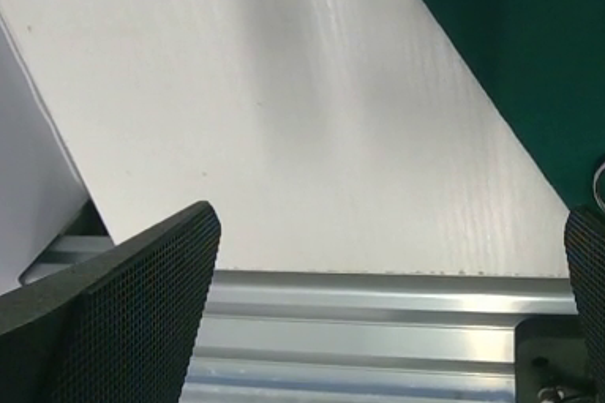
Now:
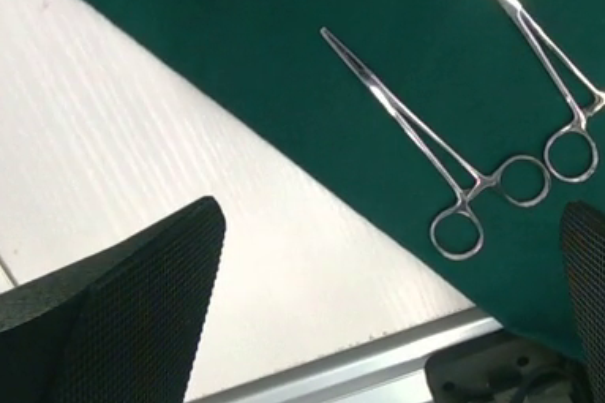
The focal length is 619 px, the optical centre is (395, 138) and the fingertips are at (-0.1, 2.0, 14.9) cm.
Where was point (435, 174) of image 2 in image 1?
out of view
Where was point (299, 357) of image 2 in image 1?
[362, 266]
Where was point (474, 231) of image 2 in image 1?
out of view
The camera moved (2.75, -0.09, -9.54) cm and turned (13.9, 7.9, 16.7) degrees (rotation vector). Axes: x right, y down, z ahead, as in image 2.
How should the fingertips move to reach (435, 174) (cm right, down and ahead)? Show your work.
In image 1: out of view, so can't triangulate
Estimated depth: about 28.2 cm
Right of the camera = (x - centre x) * depth / focal length = (435 - 395) * 28.2 / 619 = 1.8 cm
Down from the camera = (y - centre y) * depth / focal length = (174 - 138) * 28.2 / 619 = 1.6 cm
From the fingertips = (right, down, depth) - fingertips = (1.8, 1.6, 28.2) - (-0.1, 2.0, 14.9) = (1.9, -0.4, 13.3) cm
Between the fingers? no
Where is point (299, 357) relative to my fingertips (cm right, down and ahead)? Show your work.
In image 1: (362, 266)
Lens distortion: small
Corrected for the turn = (362, 266) rotated by (-13.9, -7.9, -16.7) degrees = (335, 453)
Parallax in y = 453 - 357 = 96 px
Pixels from centre = 453 - 138 = 315 px
Depth = (focal length * move down - pixels from centre * move ahead) / parallax = (619 * (-0.09) - 315 * (-9.54)) / 96 = (-55.71 - (-3005.1)) / 96 = 2949.39 / 96 = 30.7 cm
Right of the camera = (x - centre x) * depth / focal length = (299 - 395) * 30.7 / 619 = -4.8 cm
Down from the camera = (y - centre y) * depth / focal length = (357 - 138) * 30.7 / 619 = 10.9 cm
From the fingertips = (right, down, depth) - fingertips = (-4.8, 10.9, 30.7) - (-0.1, 2.0, 14.9) = (-4.7, 8.9, 15.8) cm
Between the fingers? no
